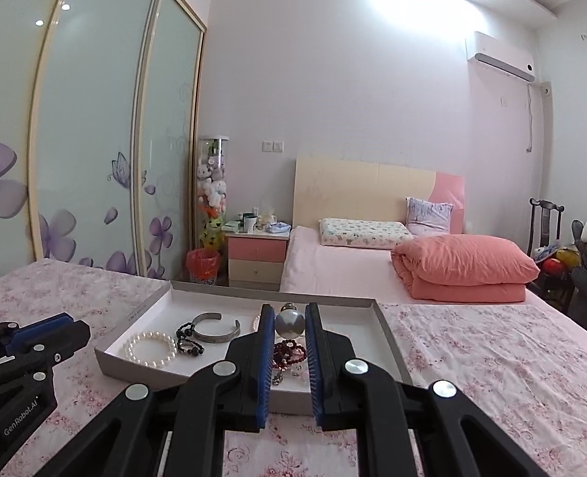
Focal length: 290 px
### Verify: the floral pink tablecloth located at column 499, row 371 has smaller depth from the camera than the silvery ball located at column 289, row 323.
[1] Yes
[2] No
2

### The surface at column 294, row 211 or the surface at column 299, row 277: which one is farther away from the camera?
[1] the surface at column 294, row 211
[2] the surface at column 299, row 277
1

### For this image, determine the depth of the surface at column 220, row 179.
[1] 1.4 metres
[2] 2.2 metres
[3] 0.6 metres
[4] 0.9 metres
2

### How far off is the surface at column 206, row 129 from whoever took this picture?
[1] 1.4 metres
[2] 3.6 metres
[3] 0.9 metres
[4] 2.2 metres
4

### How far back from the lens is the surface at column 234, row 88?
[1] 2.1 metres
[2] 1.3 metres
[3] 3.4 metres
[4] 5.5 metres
1

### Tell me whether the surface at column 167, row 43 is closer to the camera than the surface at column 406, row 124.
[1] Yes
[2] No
1

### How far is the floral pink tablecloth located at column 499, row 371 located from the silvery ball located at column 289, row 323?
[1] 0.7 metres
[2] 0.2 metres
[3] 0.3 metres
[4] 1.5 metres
3

